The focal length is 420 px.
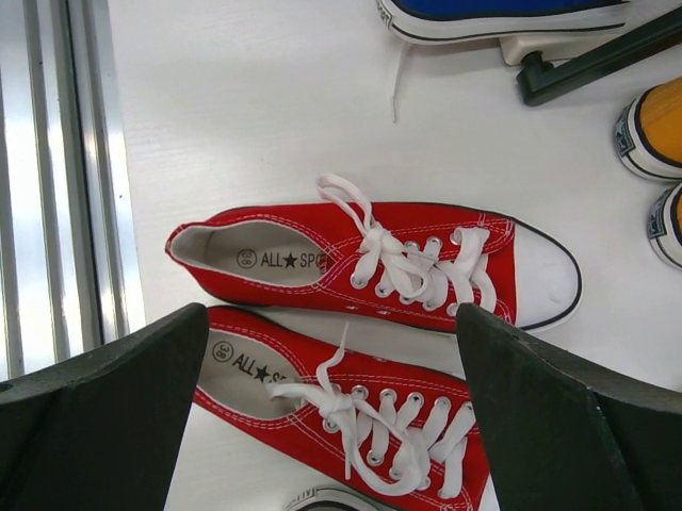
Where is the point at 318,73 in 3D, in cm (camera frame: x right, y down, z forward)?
(-1.7, -14.0, 31.5)

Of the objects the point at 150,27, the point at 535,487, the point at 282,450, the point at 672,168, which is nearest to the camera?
the point at 535,487

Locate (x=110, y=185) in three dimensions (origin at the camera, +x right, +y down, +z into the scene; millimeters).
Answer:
(-166, -53, 298)

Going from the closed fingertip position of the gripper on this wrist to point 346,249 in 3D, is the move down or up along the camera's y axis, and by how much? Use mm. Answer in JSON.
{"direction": "up", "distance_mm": 25}

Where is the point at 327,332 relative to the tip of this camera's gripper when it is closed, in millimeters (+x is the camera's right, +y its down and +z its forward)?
(-5, 30, 134)

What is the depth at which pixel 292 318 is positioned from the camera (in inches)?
11.10

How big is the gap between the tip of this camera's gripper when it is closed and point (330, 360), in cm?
7.2

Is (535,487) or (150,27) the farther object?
(150,27)

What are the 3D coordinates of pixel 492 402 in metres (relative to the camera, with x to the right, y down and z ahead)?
(0.042, 0.040, 0.115)

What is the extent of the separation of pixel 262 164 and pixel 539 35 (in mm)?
220

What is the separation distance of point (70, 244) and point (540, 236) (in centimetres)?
31.6

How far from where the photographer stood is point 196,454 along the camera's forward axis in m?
0.27

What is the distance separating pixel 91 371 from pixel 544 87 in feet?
1.07

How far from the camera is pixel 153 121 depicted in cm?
30.4

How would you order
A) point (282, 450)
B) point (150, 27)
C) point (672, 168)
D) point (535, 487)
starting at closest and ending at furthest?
point (535, 487) → point (282, 450) → point (672, 168) → point (150, 27)

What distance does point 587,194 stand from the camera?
310 millimetres

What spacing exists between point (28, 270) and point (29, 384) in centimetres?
25.6

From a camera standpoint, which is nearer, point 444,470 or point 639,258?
point 444,470

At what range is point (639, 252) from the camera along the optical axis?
0.30m

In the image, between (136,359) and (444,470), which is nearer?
(136,359)

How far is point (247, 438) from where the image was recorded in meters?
0.27

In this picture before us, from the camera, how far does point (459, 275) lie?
9.42 inches

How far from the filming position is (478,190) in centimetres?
30.7

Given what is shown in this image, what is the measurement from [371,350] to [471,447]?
0.277 feet

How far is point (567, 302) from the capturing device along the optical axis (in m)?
0.25

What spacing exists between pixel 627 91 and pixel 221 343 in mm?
359

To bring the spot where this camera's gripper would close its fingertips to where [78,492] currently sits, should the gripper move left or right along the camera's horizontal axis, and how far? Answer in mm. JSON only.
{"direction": "left", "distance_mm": 45}
